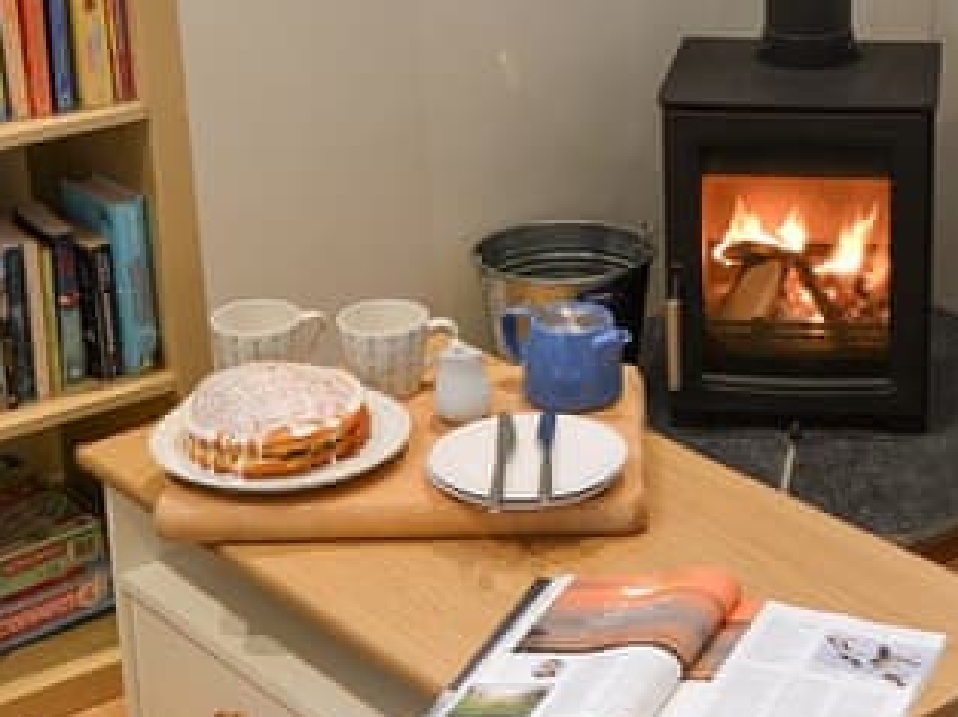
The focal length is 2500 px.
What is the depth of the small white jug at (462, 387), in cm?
270.3
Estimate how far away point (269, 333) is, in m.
2.785
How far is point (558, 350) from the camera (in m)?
2.707
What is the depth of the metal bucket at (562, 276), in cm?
372.7
